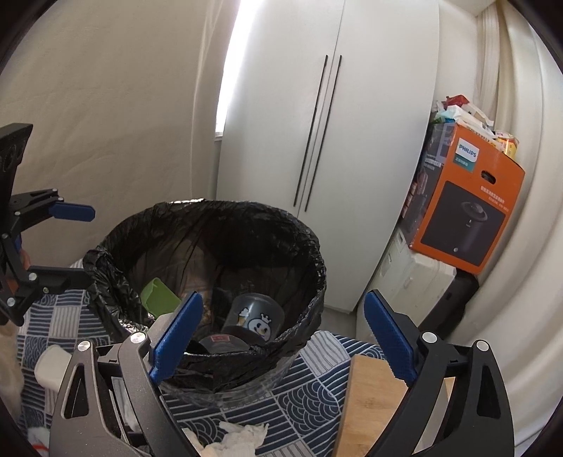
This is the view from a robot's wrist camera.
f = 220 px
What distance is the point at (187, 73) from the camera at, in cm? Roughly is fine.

Approximately 50 centimetres.

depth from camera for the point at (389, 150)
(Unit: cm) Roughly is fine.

Approximately 84 centimetres.

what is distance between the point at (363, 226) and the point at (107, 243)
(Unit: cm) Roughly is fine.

Approximately 105 centimetres.

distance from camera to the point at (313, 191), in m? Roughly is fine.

Approximately 1.04 metres.

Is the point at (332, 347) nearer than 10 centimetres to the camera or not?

No.

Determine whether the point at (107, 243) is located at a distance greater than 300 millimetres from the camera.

No.

